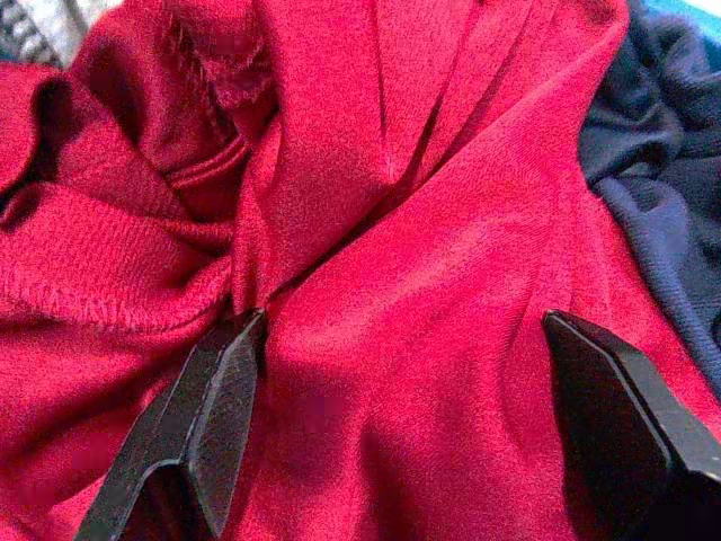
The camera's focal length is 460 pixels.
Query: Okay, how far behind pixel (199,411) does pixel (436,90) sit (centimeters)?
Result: My estimate is 2.3 centimetres.
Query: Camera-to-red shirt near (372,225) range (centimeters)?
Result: Estimated at 9.9 centimetres.
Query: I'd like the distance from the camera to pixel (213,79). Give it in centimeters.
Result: I'd say 8.6 centimetres.
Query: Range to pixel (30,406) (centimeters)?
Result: Its depth is about 8.3 centimetres.
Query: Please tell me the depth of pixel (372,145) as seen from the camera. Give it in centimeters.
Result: 8.7 centimetres, roughly.
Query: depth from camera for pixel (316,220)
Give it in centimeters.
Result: It's about 9.2 centimetres away.
